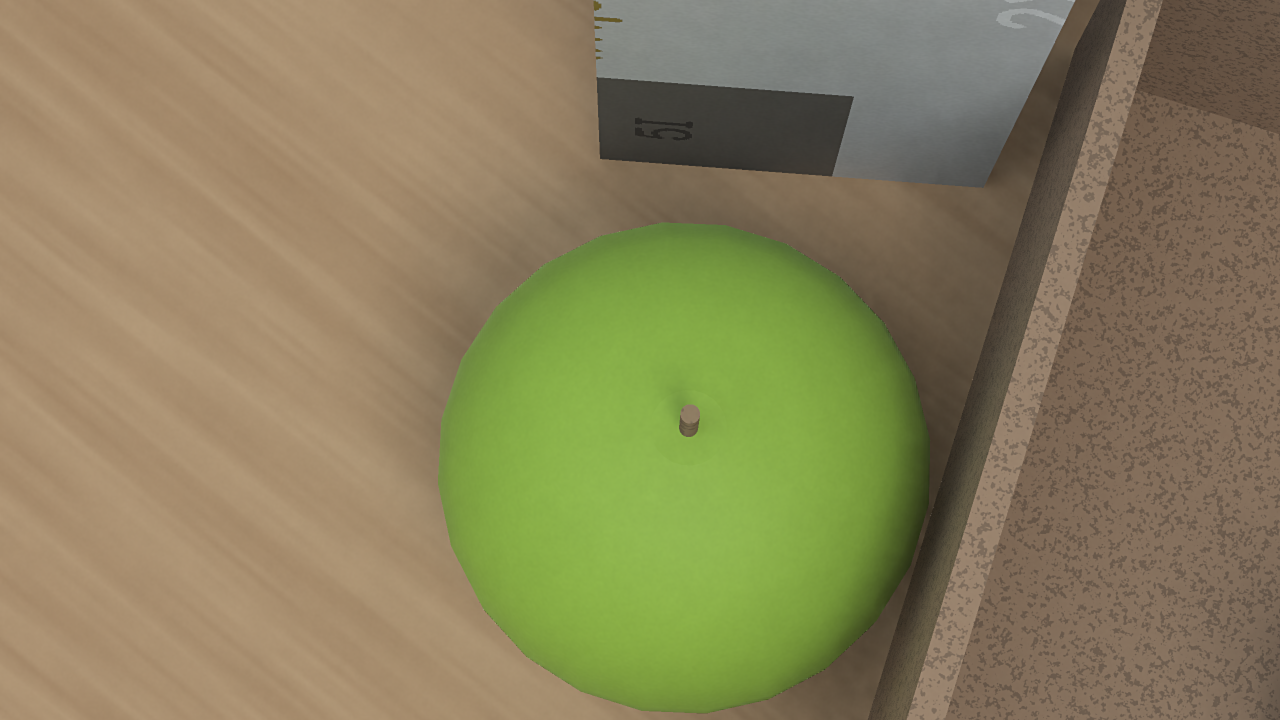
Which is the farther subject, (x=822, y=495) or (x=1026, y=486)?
(x=1026, y=486)

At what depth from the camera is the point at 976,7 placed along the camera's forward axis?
0.345 meters

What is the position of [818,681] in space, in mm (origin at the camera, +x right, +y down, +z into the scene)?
(27, 49, 414)

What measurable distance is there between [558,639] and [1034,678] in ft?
0.272

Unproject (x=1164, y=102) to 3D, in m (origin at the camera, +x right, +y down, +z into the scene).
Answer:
(0.082, -0.040, 0.429)

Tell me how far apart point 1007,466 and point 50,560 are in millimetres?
155

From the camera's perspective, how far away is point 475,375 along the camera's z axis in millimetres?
374

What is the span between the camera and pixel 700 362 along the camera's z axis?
35.9 cm

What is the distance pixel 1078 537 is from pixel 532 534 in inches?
3.82

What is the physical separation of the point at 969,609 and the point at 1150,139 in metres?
0.115

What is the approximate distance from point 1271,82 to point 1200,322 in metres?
0.039

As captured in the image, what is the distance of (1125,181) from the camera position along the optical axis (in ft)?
1.399

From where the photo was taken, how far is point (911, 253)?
16.82 inches

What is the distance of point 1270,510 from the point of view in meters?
0.416

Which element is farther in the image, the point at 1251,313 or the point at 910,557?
the point at 1251,313

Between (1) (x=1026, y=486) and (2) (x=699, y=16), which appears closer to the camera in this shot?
(2) (x=699, y=16)

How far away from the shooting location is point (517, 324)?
371 millimetres

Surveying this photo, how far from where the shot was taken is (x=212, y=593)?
1.366ft

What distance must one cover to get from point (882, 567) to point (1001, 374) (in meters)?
0.031

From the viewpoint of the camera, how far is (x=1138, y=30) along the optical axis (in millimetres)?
356

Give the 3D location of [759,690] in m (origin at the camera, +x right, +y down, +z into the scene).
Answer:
(0.016, 0.045, 0.375)
